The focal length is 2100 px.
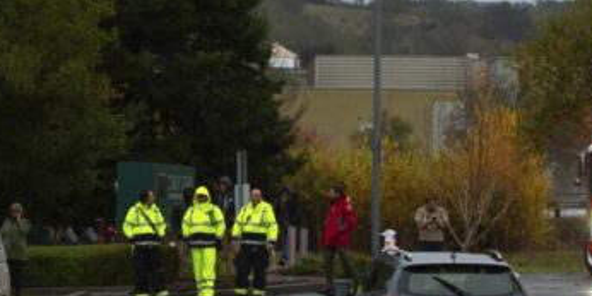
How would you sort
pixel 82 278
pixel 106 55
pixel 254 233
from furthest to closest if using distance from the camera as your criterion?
pixel 106 55 > pixel 82 278 > pixel 254 233

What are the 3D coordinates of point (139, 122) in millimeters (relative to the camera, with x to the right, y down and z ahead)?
(-4896, -805, 65729)

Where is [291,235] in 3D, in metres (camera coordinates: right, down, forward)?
(-0.10, 1.99, 48.05)

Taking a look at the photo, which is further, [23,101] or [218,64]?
[218,64]

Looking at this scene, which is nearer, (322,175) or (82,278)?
(82,278)

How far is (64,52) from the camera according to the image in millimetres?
43306

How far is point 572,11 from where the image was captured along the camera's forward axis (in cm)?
6897

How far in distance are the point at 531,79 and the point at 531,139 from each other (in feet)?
6.58

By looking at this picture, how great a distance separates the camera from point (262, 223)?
33.9 m

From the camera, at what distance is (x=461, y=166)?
65.9 meters

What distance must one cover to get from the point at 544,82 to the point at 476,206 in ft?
18.5

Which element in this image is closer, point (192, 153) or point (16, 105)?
point (16, 105)

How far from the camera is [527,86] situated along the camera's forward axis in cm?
6948

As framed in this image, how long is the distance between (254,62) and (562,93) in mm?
10106

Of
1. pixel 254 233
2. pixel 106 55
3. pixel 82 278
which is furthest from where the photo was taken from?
pixel 106 55

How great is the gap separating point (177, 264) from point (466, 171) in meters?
24.6

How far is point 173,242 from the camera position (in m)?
45.0

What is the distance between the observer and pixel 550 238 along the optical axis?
71.6 m

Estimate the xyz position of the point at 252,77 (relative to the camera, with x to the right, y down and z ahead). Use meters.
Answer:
(-1.39, -2.24, 67.15)

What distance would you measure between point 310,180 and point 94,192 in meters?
10.1

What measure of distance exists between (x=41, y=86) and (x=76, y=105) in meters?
1.32

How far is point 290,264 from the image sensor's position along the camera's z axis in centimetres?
4760

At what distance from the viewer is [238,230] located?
3450 cm
